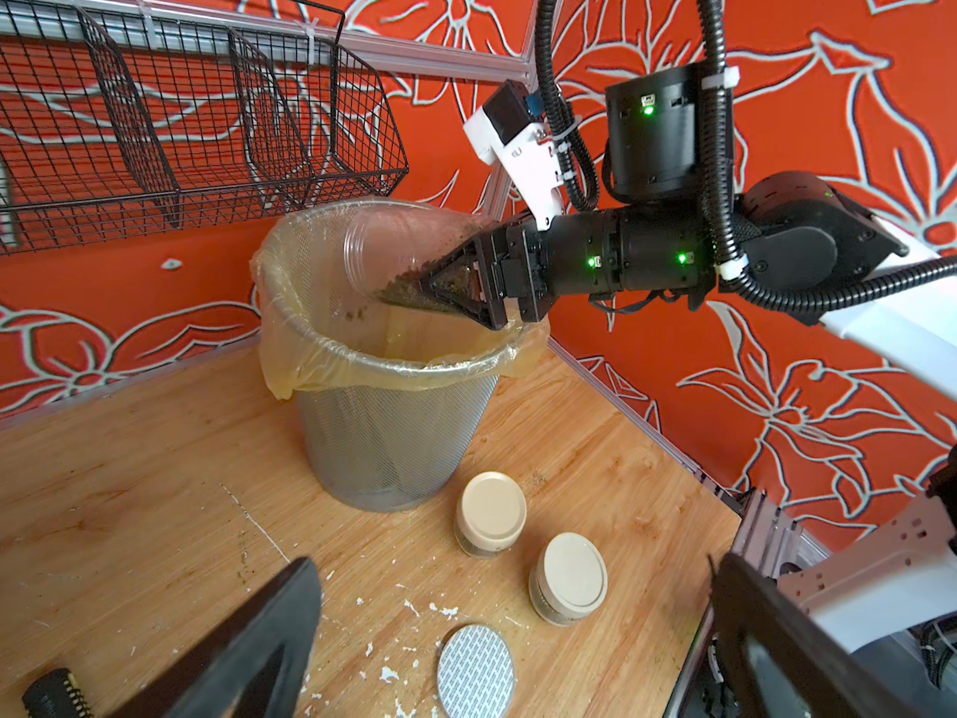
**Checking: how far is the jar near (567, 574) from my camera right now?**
45.0 cm.

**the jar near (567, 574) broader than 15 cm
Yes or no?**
No.

